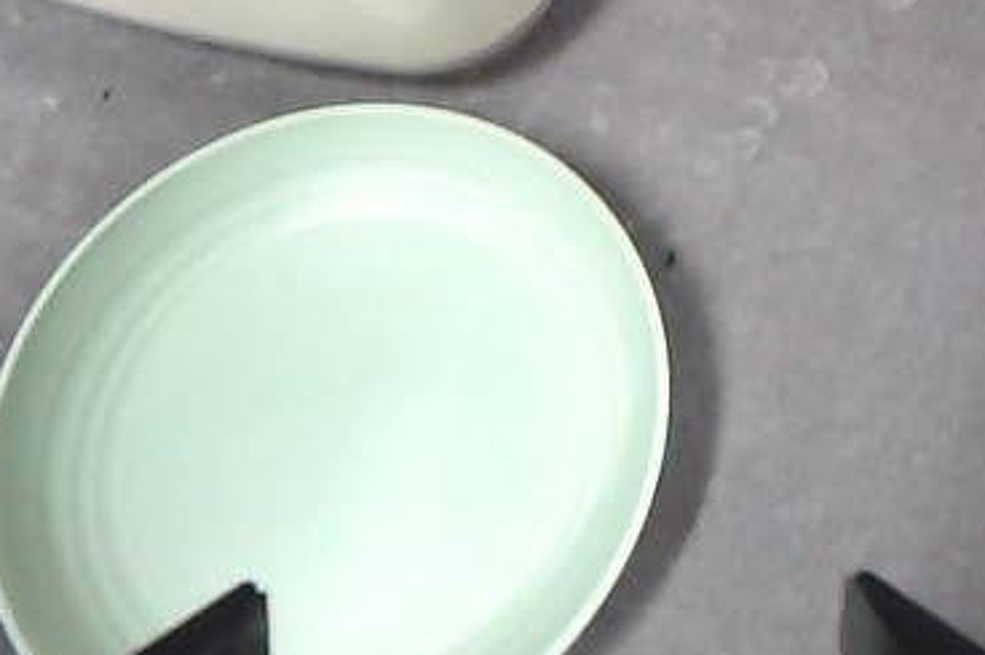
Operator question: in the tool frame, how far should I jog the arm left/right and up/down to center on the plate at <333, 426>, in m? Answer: It's 0.066m left and 0.084m down.
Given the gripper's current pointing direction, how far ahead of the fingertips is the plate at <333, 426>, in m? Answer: Roughly 0.217m.
